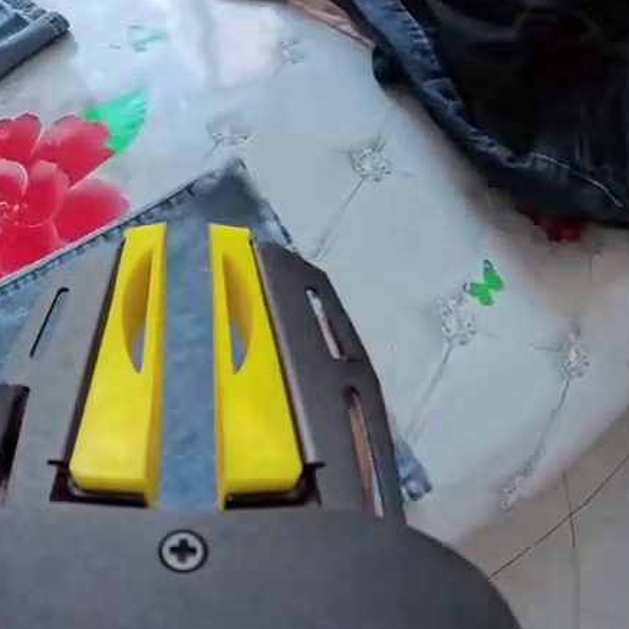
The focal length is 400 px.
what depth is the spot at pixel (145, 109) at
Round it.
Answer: 0.30m
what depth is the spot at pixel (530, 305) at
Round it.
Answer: 0.33m
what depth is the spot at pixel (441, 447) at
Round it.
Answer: 0.28m
